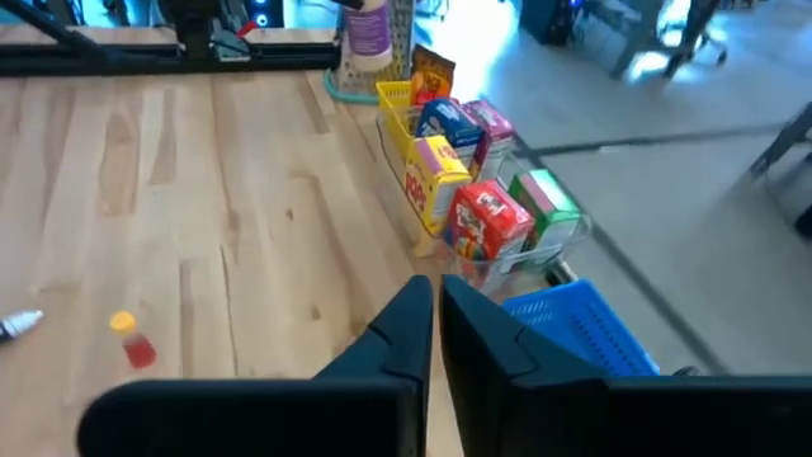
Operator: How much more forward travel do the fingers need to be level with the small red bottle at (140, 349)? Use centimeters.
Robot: 19.6 centimeters
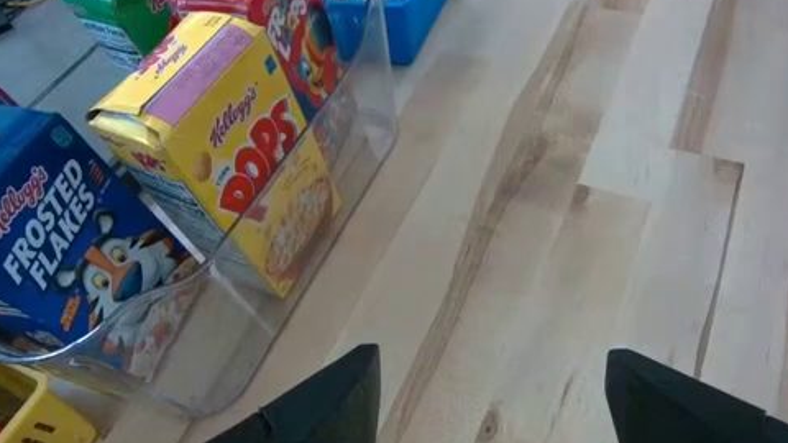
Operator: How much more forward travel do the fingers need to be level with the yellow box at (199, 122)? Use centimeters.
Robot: 11.9 centimeters
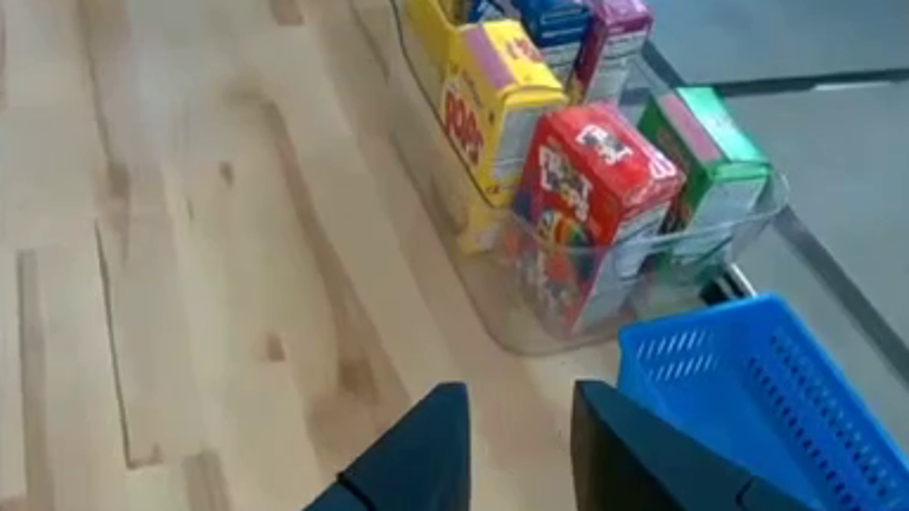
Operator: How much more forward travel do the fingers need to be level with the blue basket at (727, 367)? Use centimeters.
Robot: 32.9 centimeters
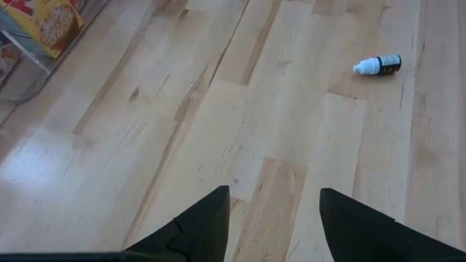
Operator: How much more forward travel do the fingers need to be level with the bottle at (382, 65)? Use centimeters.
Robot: 20.3 centimeters
